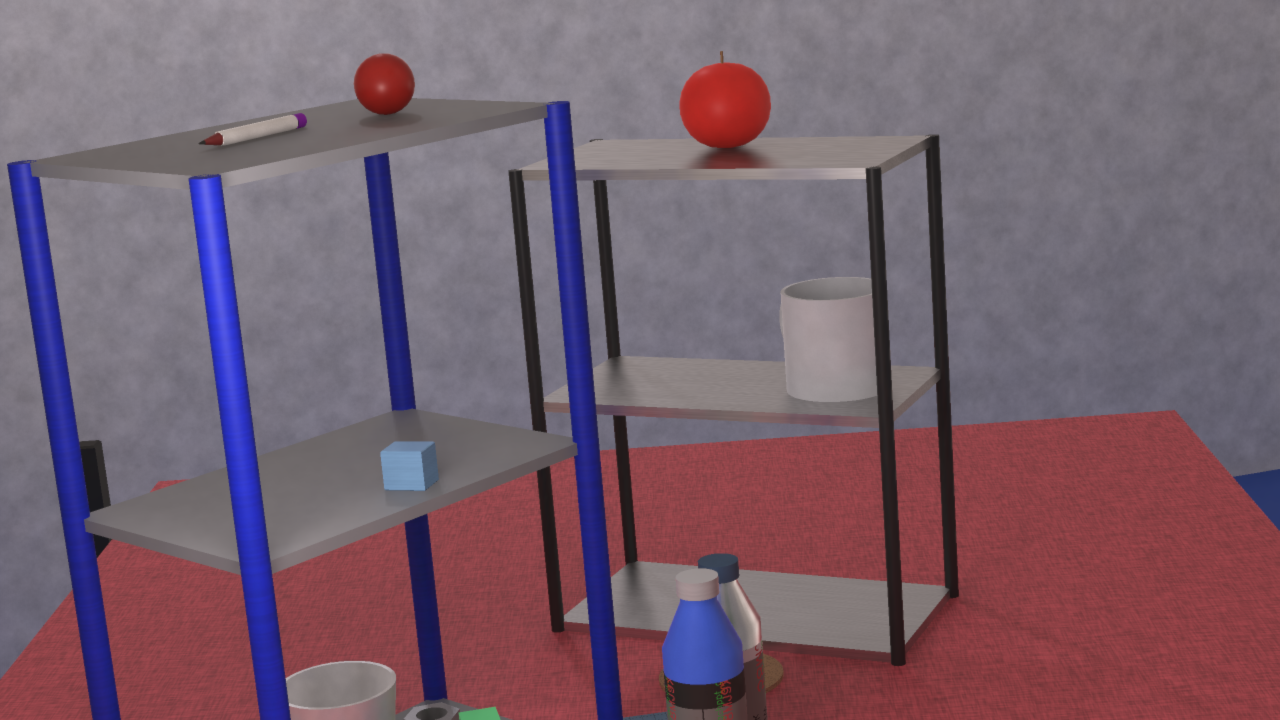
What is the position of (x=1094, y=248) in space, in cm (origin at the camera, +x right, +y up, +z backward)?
(101.9, 25.0, -464.8)

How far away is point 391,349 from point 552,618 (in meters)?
0.344

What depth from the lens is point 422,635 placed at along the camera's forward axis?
167.8 cm

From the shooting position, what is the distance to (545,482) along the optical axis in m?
1.808

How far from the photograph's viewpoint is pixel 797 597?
73.03 inches

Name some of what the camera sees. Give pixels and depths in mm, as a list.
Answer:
- pen (256, 130): 1384 mm
- block (409, 466): 1418 mm

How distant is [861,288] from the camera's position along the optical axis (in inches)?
69.88

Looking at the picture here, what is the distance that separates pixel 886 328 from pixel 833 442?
0.709 metres

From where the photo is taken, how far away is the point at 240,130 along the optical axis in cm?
137.3

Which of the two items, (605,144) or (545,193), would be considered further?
(545,193)

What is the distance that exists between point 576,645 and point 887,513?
1.027ft

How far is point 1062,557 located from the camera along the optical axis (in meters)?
1.926

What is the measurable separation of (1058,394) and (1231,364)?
43.9cm

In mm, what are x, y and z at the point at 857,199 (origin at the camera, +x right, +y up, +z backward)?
(469, 346, -4472)

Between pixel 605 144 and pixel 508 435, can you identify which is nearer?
pixel 508 435

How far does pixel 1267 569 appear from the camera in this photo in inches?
73.06

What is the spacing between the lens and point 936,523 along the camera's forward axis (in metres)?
2.046

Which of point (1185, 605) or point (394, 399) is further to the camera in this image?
point (1185, 605)
